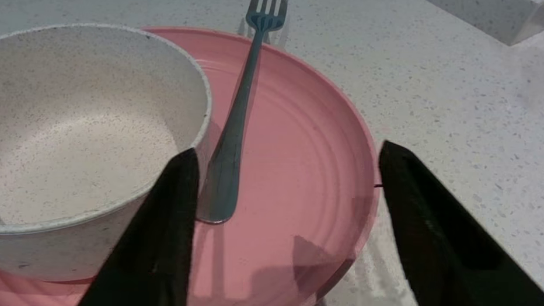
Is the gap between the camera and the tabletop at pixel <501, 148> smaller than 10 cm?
no

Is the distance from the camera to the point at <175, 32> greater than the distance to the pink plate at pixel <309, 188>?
yes

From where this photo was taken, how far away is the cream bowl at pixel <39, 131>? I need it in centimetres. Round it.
around 20 cm

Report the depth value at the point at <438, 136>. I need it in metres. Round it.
around 0.25 m

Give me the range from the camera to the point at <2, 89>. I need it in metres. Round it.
around 0.18 m

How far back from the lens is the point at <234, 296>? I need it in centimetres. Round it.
around 16 cm

